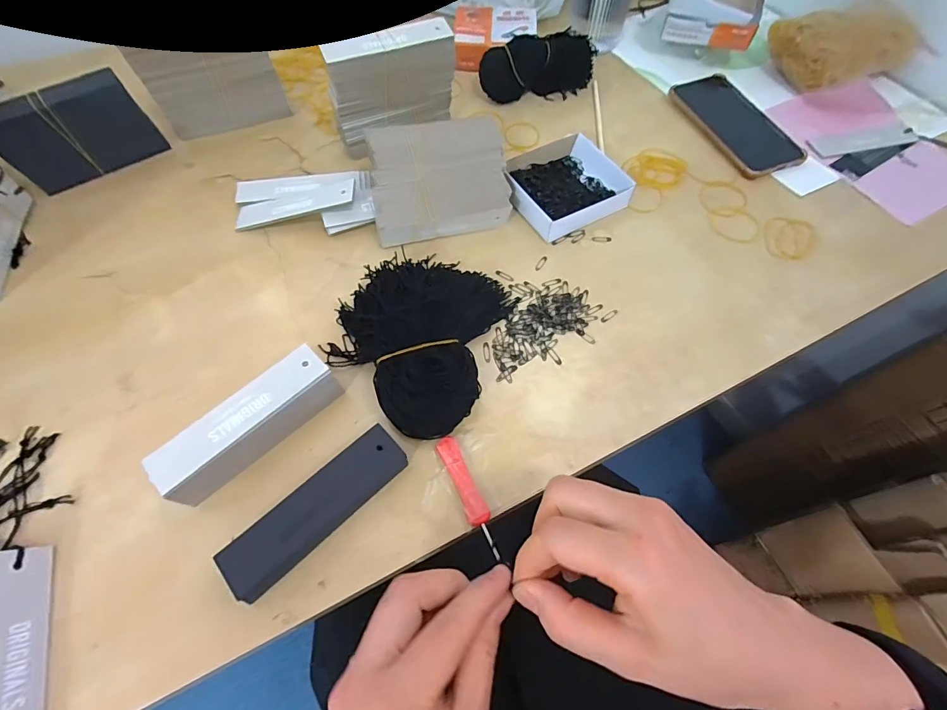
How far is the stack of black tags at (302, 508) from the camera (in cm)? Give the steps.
Edges: (227, 585), (399, 445)
Physical size parallel to the image plane ≈ 14.9 cm
Apparent size = √((399 - 227)² + (585 - 445)²) = 222 px
Focal length ≈ 420 px
Depth = focal length · physical size / apparent size = 420 · 14.9 / 222 = 28.2 cm
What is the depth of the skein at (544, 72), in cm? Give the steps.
Edges: (478, 74), (593, 61)
Physical size parallel to the image plane ≈ 14.6 cm
Apparent size = √((593 - 478)² + (74 - 61)²) = 116 px
Depth = focal length · physical size / apparent size = 420 · 14.6 / 116 = 52.9 cm
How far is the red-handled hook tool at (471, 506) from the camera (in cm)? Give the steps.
Edges: (441, 438), (502, 562)
Physical size parallel to the image plane ≈ 9.7 cm
Apparent size = √((502 - 441)² + (562 - 438)²) = 138 px
Depth = focal length · physical size / apparent size = 420 · 9.7 / 138 = 29.5 cm
